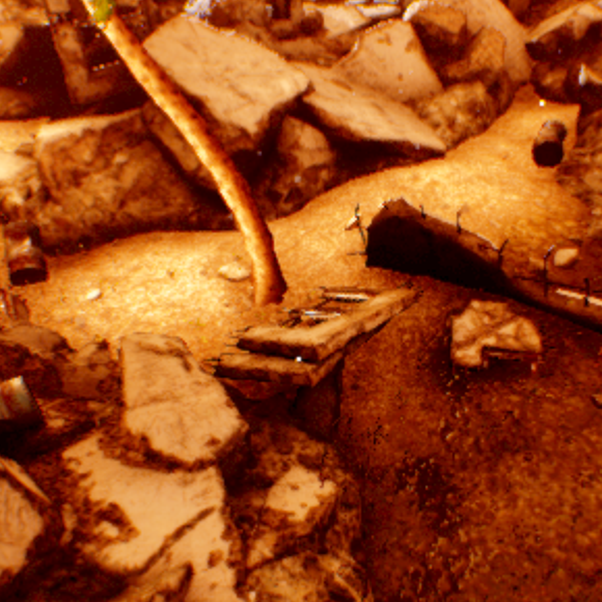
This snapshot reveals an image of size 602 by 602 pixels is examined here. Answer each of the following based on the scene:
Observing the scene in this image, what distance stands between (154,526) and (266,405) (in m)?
1.88

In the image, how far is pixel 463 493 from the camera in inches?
277

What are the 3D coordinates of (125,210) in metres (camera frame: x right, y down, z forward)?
(-2.84, -1.45, 11.57)

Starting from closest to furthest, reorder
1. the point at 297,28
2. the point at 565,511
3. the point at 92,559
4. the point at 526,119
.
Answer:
the point at 92,559, the point at 565,511, the point at 526,119, the point at 297,28

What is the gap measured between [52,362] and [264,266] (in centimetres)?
292

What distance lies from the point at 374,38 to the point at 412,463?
9706 mm

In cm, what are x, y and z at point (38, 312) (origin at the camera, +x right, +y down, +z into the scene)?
(-388, 22, 1048)

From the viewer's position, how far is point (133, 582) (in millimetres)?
5944

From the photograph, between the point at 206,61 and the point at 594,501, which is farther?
the point at 206,61

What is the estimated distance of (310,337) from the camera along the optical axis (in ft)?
23.7

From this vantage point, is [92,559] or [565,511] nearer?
[92,559]

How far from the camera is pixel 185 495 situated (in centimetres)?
643

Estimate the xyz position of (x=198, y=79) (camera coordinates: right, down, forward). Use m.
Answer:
(-1.61, -3.58, 11.48)

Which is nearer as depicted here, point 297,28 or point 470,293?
point 470,293

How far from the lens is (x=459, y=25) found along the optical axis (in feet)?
46.9

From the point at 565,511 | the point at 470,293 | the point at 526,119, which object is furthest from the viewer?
the point at 526,119

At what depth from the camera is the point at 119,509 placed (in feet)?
21.1

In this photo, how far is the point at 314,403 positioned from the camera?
7.85 meters

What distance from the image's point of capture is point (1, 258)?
37.3 ft

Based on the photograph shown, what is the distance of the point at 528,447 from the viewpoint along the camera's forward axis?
23.8 ft

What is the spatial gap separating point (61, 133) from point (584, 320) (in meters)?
8.87

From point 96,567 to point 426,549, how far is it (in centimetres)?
317

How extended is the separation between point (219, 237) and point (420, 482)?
18.2ft
